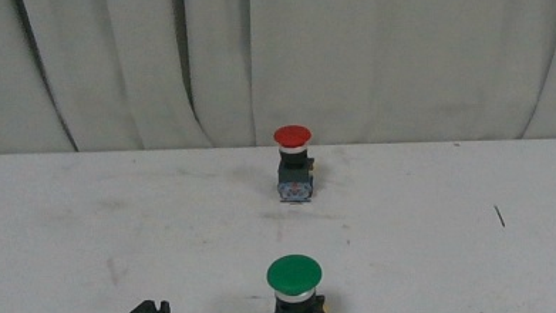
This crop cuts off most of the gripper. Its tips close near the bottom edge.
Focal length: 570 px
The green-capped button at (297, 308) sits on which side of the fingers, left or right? Left
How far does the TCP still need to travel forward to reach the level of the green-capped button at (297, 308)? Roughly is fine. Approximately 222 millimeters
